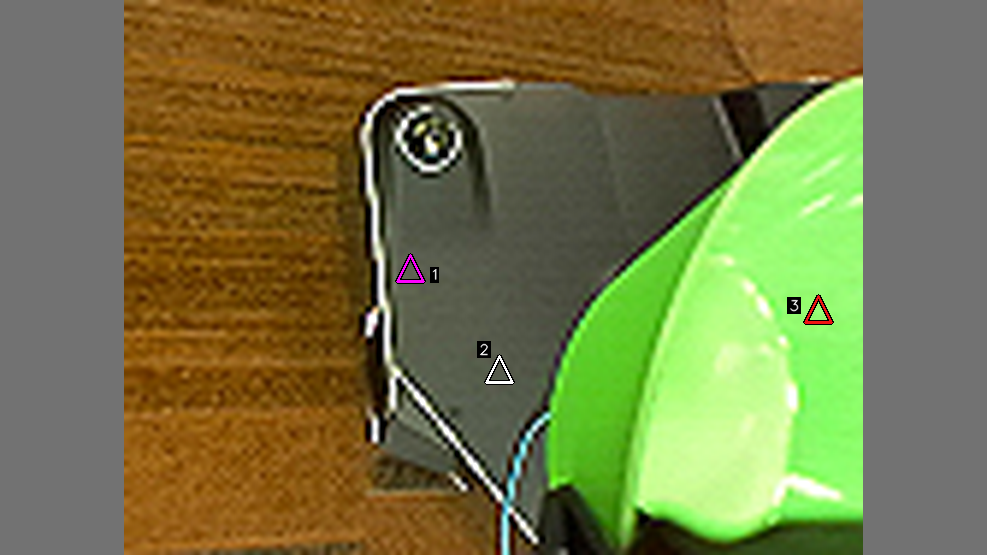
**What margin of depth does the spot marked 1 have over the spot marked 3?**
around 27.3 cm

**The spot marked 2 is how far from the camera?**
around 45.2 cm

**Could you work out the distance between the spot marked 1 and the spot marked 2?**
around 11.4 cm

